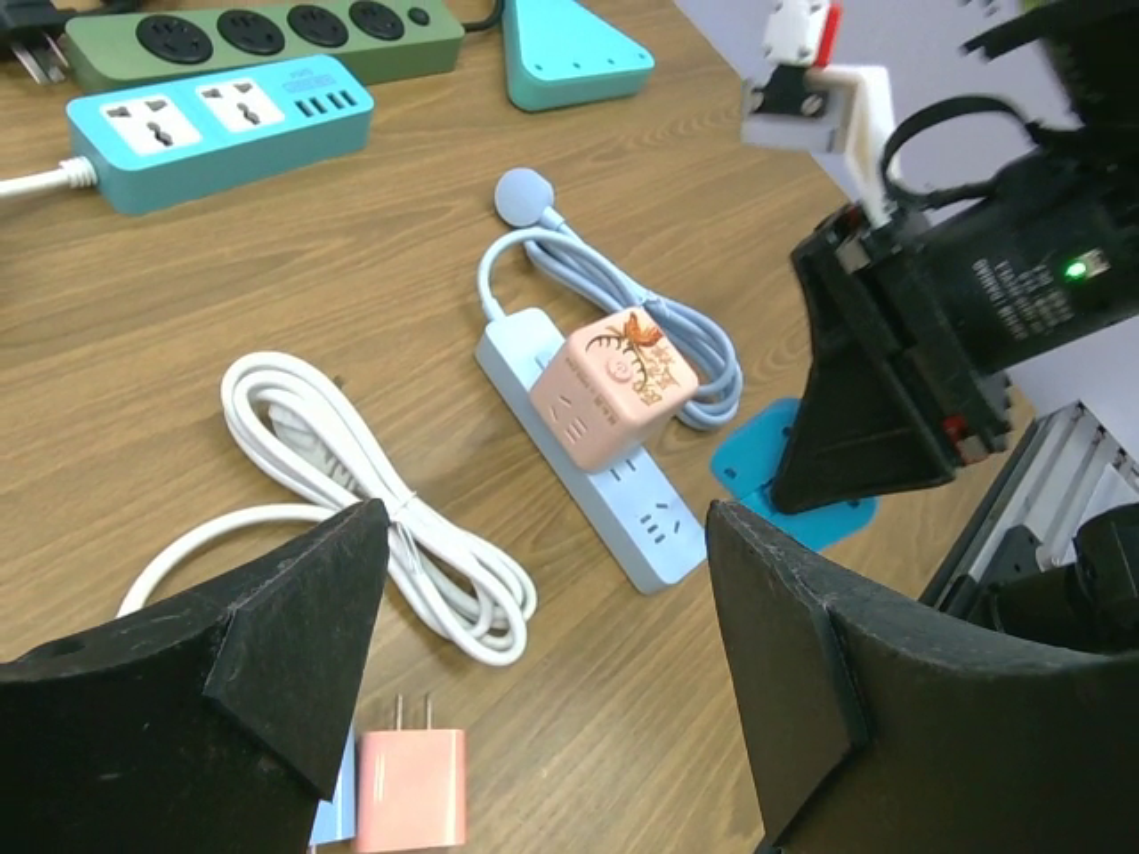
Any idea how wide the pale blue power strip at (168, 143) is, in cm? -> The estimated width of the pale blue power strip at (168, 143) is 6.0 cm.
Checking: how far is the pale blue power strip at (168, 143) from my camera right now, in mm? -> In this image, the depth of the pale blue power strip at (168, 143) is roughly 348 mm.
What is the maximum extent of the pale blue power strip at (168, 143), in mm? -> The estimate for the length of the pale blue power strip at (168, 143) is 156 mm.
